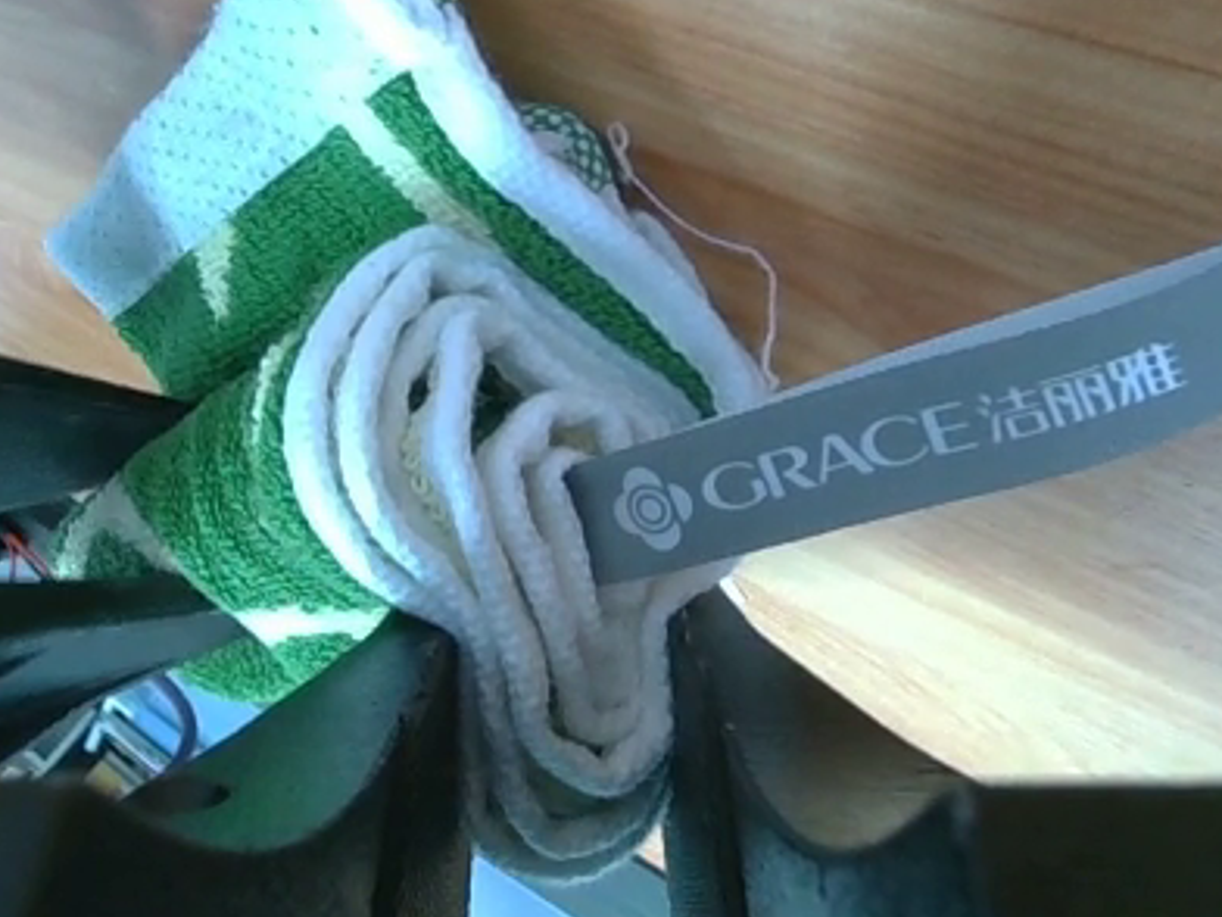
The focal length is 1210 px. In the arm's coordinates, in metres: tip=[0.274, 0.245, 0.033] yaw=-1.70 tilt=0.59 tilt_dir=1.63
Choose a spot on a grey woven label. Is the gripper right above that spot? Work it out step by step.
Grey woven label: pixel (1070, 385)
Going straight down, the gripper lands at: (658, 446)
Gap right in the image ≈ 0.041 m
Gap up in the image ≈ 0.056 m
Image right, in the arm's axes = (cos(yaw), sin(yaw)) = (cos(-1.70), sin(-1.70)) = (-0.129, -0.992)
Image up, in the arm's axes = (-sin(yaw), cos(yaw)) = (0.992, -0.129)
Move = gap right × image right + gap up × image up = 0.041 × (-0.129, -0.992) + 0.056 × (0.992, -0.129) = (0.050, -0.048) m
New position = tip + move = (0.274, 0.245) + (0.050, -0.048) = (0.324, 0.197) m
Length of the move = √(0.050² + (-0.048)²) = 0.069 m
Lined up (within 0.02 m)? 0.069 ≥ 0.02, so no
